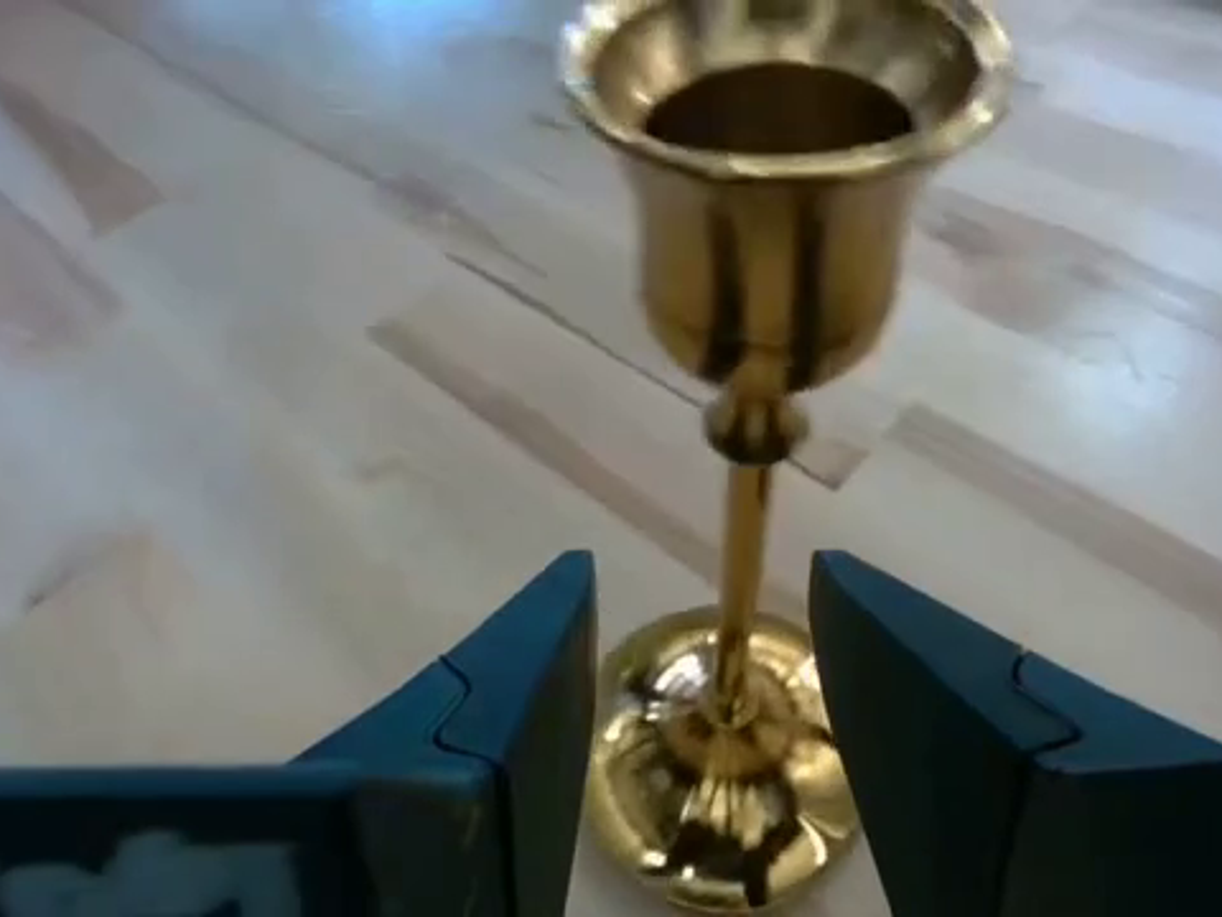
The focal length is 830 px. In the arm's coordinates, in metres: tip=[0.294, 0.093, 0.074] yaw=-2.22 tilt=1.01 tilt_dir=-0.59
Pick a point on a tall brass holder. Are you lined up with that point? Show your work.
Tall brass holder: at (757, 202)
Where the gripper would land if lowered straight down: (732, 764)
Error right in the image ≈ 0.005 m
Error up in the image ≈ 0.009 m
Image right, in the arm's axes = (cos(yaw), sin(yaw)) = (cos(-2.22), sin(-2.22)) = (-0.605, -0.797)
Image up, in the arm's axes = (-sin(yaw), cos(yaw)) = (0.797, -0.605)
Move = error right × image right + error up × image up = 0.005 × (-0.605, -0.797) + 0.009 × (0.797, -0.605) = (0.004, -0.009) m
Goal = tip + move = (0.294, 0.093) + (0.004, -0.009) = (0.298, 0.084) m
Distance to move = √(0.004² + (-0.009)²) = 0.010 m
Lined up (within 0.02 m)? 0.010 < 0.02, so yes
